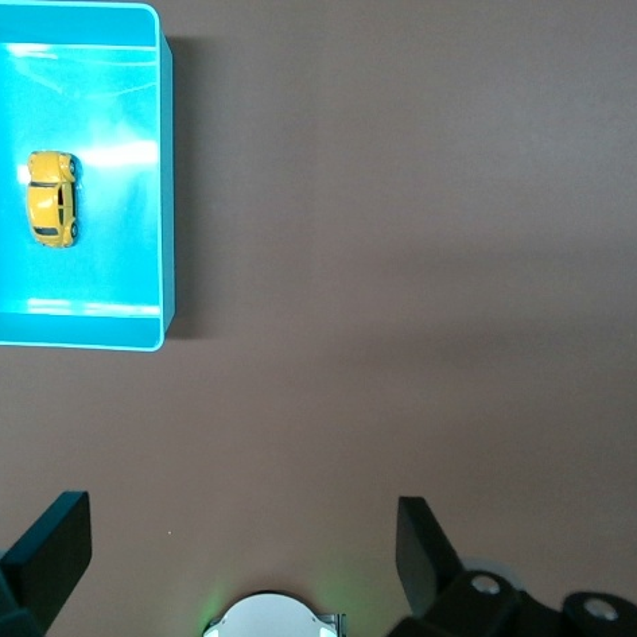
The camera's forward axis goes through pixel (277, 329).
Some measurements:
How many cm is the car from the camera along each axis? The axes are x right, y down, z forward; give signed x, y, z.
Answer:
(-24.5, -13.8, 56.3)
